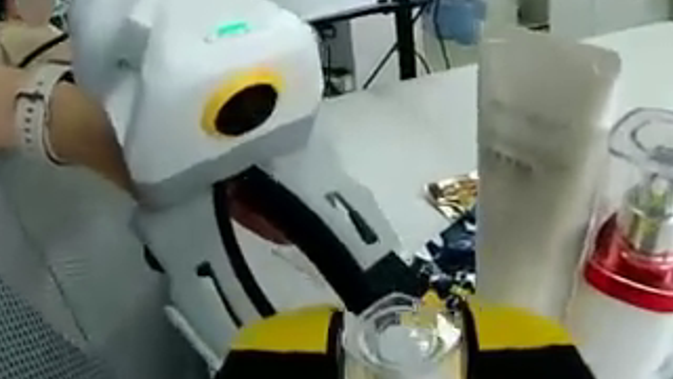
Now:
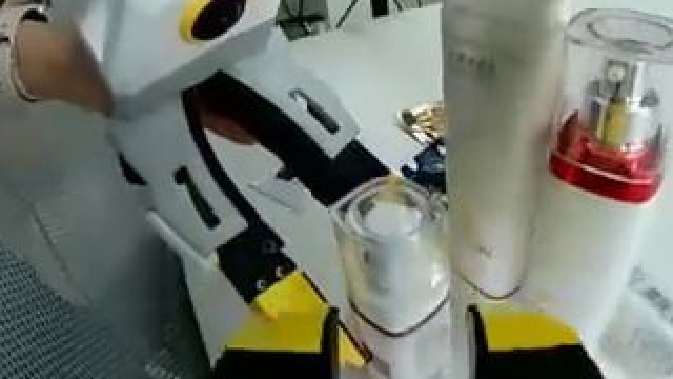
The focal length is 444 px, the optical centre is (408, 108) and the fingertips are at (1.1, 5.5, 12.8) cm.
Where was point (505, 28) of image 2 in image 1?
[545, 128]
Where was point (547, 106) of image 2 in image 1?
[585, 206]
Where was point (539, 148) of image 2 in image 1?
[574, 248]
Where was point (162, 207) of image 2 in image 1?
[181, 301]
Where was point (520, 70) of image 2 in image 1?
[559, 172]
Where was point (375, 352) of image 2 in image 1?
out of view
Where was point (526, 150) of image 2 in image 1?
[561, 250]
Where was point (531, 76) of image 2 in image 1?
[570, 181]
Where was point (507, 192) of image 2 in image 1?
[540, 292]
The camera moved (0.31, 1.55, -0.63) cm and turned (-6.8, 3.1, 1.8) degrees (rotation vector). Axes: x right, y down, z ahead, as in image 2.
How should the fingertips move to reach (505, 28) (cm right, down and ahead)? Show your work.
Match in image 1: (545, 128)
Lens distortion: too large to triangulate
Depth ≈ 13.8 cm
Right of the camera = (x - centre x) * depth / focal length = (505 - 408) * 13.8 / 444 = 3.0 cm
Down from the camera = (y - centre y) * depth / focal length = (28 - 108) * 13.8 / 444 = -2.5 cm
Offset = (right, down, depth) - fingertips = (3.0, -2.5, 13.8) - (1.1, 5.5, 12.8) = (1.9, -8.0, 1.0) cm
Would closing now pinch that exact spot? no
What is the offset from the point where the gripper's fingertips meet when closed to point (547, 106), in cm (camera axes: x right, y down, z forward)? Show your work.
Match in image 1: (585, 206)
Lens distortion: too large to triangulate
Depth ≈ 13.6 cm
Right of the camera = (x - centre x) * depth / focal length = (547 - 408) * 13.6 / 444 = 4.3 cm
Down from the camera = (y - centre y) * depth / focal length = (106 - 108) * 13.6 / 444 = -0.1 cm
Offset = (right, down, depth) - fingertips = (4.3, -0.1, 13.6) - (1.1, 5.5, 12.8) = (3.2, -5.6, 0.8) cm
Would closing now pinch that exact spot? no
